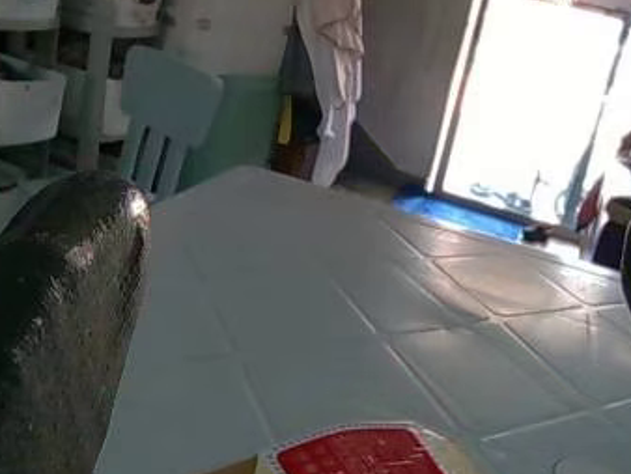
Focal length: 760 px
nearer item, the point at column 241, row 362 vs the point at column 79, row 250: the point at column 79, row 250
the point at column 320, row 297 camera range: 56.8 cm
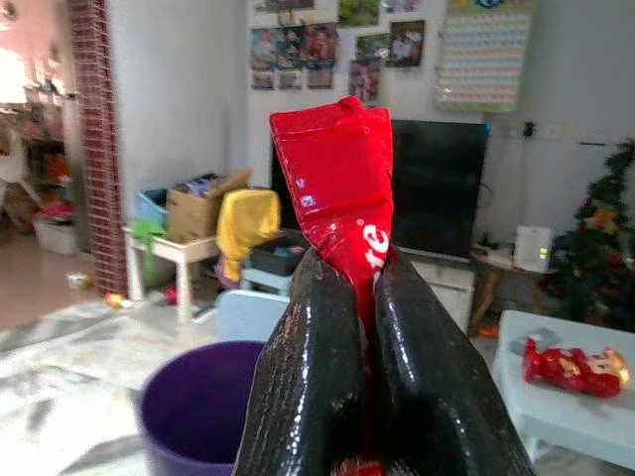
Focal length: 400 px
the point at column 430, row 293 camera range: 7.5 cm
